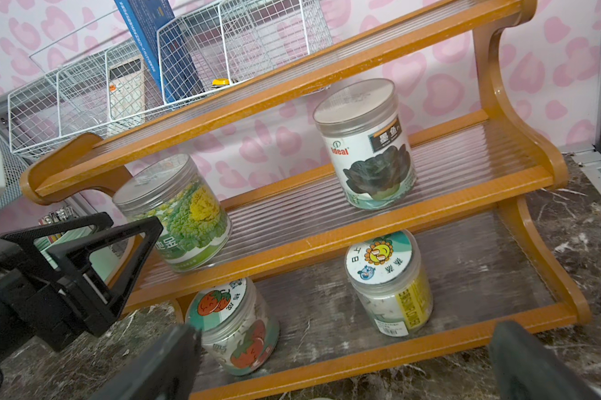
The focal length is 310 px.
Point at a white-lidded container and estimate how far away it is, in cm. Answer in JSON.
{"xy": [387, 274], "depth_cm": 31.6}
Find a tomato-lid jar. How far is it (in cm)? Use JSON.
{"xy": [229, 314], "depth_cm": 34.7}
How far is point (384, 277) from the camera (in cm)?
31.5
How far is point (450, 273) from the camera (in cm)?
40.5
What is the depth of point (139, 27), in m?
0.40
